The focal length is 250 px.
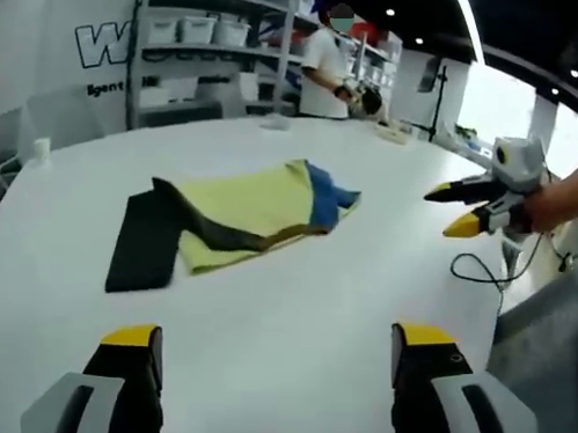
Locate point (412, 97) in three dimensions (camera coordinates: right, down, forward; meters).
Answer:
(2.656, -2.519, 4.322)

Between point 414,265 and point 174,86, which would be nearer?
point 414,265

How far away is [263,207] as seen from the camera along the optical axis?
428 millimetres

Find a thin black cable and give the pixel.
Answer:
[472,272]

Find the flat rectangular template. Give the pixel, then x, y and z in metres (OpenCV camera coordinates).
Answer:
(140, 240), at (-0.212, 0.034, 0.306)

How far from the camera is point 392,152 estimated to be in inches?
40.32

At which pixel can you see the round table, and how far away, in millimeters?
(290, 309), 258 millimeters

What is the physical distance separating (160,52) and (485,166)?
400.8 cm

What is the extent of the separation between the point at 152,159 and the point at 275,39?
2517 mm

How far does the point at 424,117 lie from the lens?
426.2 centimetres

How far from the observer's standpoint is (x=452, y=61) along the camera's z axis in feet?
12.56

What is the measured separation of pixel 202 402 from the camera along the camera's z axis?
0.15 m

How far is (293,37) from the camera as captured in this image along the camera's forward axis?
2.55 metres

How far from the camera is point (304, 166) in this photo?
551 millimetres

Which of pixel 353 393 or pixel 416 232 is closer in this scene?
pixel 353 393

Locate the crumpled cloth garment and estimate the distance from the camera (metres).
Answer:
(255, 203), 0.436 metres

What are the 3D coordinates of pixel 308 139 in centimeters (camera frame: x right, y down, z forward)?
(7.9, -30.6, 94.4)

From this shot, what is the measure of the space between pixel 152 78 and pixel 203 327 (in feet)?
8.69

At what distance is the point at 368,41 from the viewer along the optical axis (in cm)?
358.0

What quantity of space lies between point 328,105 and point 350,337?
1.54 metres
